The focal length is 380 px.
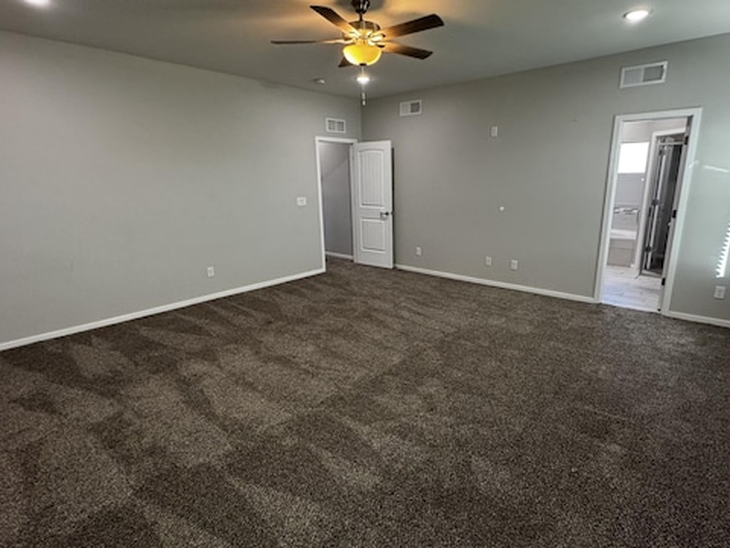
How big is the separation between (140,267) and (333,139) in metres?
3.34

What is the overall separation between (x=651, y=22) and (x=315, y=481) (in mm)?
4227

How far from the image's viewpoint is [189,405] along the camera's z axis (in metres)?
2.74

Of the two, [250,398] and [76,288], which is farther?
[76,288]

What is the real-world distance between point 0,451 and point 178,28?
3246mm

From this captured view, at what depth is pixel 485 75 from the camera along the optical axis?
4.75 m

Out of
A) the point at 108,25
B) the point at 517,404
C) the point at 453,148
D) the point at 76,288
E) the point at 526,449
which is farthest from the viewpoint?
the point at 453,148

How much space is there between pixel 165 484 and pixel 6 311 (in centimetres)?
292

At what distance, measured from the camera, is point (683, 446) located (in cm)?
208

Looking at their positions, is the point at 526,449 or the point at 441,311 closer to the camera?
the point at 526,449

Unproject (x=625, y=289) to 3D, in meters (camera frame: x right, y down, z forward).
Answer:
(3.56, 0.22, 4.97)

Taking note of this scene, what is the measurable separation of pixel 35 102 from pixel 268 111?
2382mm

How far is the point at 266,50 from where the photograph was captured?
3.86 metres

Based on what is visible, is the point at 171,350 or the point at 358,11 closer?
the point at 358,11

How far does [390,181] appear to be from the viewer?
20.4ft

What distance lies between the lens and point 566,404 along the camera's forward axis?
2534 mm

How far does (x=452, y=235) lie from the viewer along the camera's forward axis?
572cm

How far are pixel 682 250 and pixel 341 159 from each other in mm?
5254

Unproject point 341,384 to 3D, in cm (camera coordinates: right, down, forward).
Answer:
(-17, 84, 292)

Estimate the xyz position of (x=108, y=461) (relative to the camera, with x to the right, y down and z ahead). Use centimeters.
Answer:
(-142, 105, 225)

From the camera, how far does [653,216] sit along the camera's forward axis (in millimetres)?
5681

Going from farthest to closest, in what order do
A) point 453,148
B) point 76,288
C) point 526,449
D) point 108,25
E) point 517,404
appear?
point 453,148, point 76,288, point 108,25, point 517,404, point 526,449

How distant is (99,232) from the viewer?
416cm
